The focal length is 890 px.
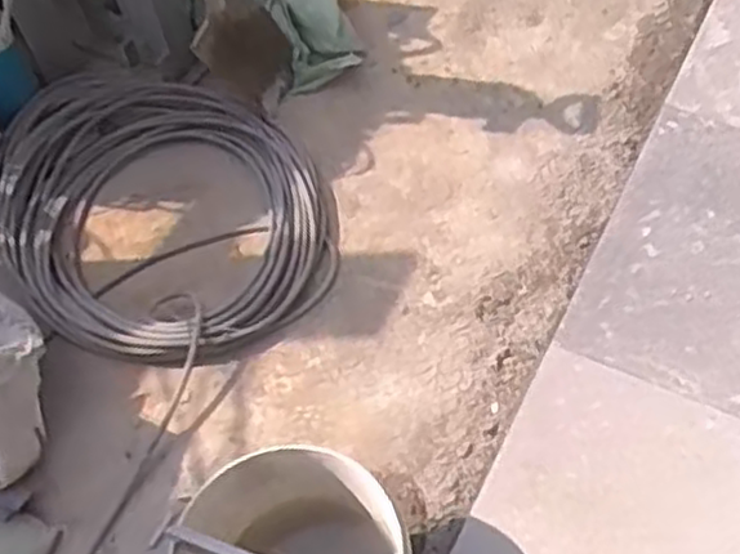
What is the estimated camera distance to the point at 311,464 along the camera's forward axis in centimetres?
127.0

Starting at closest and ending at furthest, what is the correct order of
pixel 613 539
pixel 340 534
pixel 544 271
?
pixel 613 539, pixel 340 534, pixel 544 271

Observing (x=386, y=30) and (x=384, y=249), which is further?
(x=386, y=30)

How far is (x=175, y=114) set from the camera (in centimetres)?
194.8

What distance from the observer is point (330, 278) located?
68.80 inches

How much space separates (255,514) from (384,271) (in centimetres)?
57.6

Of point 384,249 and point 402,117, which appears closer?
point 384,249

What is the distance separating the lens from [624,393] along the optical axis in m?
1.442

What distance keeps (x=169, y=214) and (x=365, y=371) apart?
567mm

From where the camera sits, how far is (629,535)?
133.2 centimetres

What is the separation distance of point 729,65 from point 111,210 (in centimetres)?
132.1

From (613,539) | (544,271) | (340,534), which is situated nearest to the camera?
(613,539)

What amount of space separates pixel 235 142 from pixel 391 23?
1.723ft

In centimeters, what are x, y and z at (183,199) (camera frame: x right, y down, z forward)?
(-38.8, -16.3, 191.8)

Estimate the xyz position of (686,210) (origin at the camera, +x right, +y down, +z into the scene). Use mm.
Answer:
(589, -124, 1615)

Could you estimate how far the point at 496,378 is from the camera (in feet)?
5.172

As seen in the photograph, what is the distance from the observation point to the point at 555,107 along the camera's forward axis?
1.928m

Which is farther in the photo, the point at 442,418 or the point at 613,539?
the point at 442,418

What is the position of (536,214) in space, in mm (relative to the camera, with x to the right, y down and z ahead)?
(336, -126, 1772)

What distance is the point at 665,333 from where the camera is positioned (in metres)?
1.481

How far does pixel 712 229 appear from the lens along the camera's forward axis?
1.586m

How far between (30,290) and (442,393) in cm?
82.3

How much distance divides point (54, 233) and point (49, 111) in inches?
9.96
